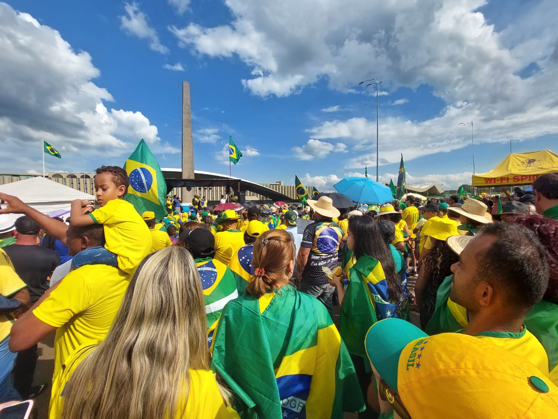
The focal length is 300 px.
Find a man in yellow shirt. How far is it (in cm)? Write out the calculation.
Location: (75, 303)
Edges: (18, 351), (103, 229)
Size in pixels = √((103 − 18)² + (351 − 229)²) = 149 px
Real size ≈ 62.1 cm
Distance = focal length × real size ÷ size in pixels = 300 × 62.1 ÷ 149 = 125.0 cm
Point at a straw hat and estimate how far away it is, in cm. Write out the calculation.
Location: (473, 211)
Edges: (450, 207), (491, 218)
Size in pixels = √((491 − 450)² + (218 − 207)²) = 42 px
Real size ≈ 32.2 cm
Distance = focal length × real size ÷ size in pixels = 300 × 32.2 ÷ 42 = 230.0 cm
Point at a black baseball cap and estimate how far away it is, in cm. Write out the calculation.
Location: (199, 242)
Edges: (181, 233), (214, 249)
Size in pixels = √((214 − 181)² + (249 − 233)²) = 37 px
Real size ≈ 22.9 cm
Distance = focal length × real size ÷ size in pixels = 300 × 22.9 ÷ 37 = 185.7 cm
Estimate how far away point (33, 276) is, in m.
2.075
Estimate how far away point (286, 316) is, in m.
1.186
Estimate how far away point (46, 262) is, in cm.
208.7
